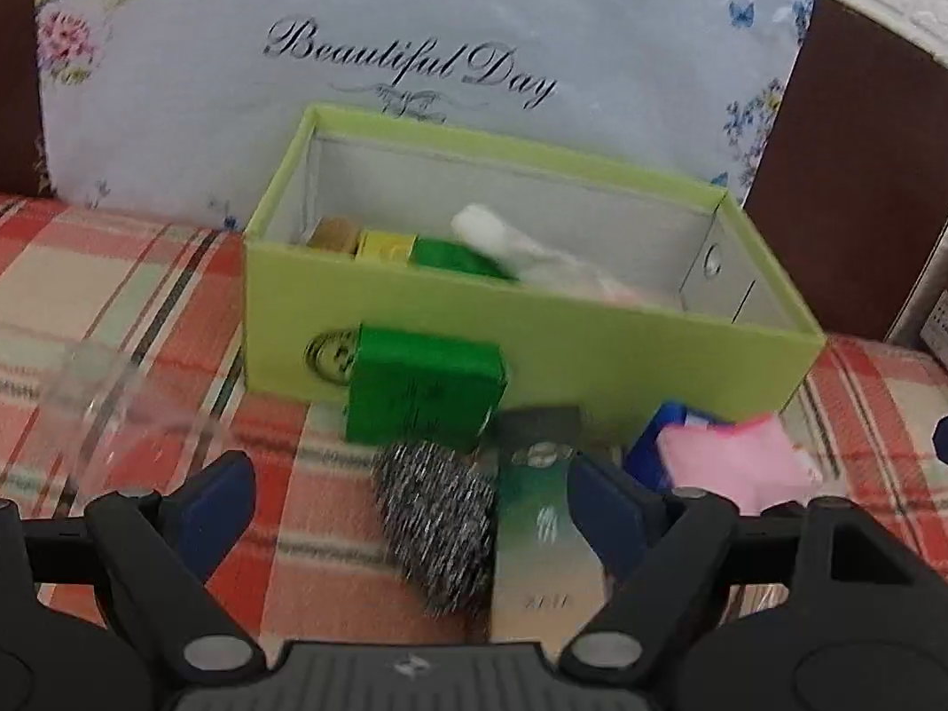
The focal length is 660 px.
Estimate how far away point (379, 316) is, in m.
0.277
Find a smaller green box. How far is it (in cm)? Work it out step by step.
Position in the image: (417, 386)
Edges: (351, 383), (498, 402)
Size in pixels = √((498 − 351)² + (402 − 383)²) = 148 px
True size ≈ 6.3 cm
Depth = focal length × true size / size in pixels = 660 × 6.3 / 148 = 28.1 cm
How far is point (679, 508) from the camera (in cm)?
9.8
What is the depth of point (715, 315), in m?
0.392
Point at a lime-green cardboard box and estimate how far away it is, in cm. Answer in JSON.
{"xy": [732, 337], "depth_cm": 27.5}
